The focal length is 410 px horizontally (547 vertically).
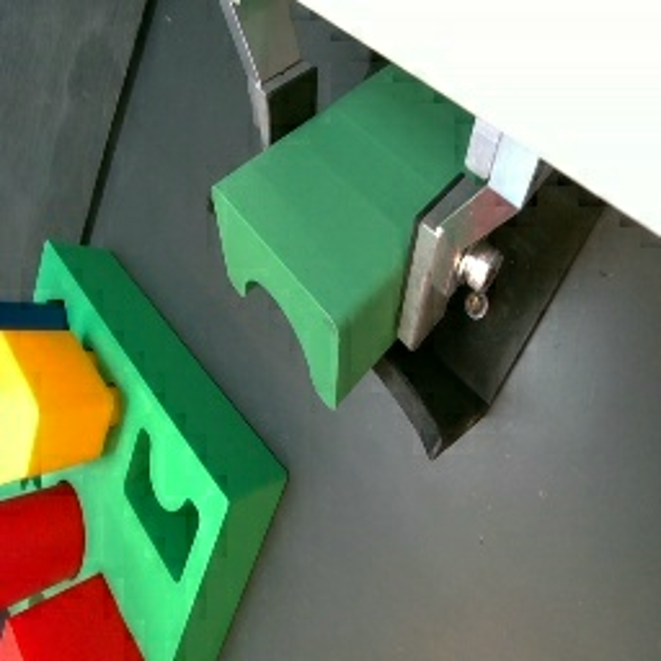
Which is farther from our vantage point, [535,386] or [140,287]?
[140,287]

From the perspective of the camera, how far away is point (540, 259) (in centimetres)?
16.4

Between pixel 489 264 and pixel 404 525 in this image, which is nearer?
pixel 489 264

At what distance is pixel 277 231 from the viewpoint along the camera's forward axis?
0.126m

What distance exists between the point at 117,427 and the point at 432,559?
0.638ft

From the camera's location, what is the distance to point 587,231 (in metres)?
0.156

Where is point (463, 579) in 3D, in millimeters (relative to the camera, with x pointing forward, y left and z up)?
(187, -66, -86)

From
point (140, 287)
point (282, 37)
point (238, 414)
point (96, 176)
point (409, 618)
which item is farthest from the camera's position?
point (96, 176)

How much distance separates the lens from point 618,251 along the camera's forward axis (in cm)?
15.6

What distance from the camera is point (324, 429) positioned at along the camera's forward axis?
229mm

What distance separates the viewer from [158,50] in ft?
1.028

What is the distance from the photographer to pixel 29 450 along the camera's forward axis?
0.208 metres

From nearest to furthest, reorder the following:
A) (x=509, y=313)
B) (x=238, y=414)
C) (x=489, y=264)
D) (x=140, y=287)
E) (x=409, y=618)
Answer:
(x=489, y=264)
(x=509, y=313)
(x=409, y=618)
(x=238, y=414)
(x=140, y=287)

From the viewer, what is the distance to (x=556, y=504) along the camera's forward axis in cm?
16.7

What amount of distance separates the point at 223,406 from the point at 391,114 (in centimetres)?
17.0

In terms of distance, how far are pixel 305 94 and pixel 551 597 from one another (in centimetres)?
18.4

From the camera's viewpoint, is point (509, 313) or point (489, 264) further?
point (509, 313)

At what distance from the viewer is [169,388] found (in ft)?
0.802

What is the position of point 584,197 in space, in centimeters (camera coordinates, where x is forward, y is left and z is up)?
(15.6, -10.2, 4.0)

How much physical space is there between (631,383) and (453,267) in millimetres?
93

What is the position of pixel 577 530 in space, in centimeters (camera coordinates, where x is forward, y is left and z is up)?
(16.3, -10.3, -6.0)

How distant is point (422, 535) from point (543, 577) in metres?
0.053

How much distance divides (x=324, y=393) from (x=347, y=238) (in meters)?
0.039
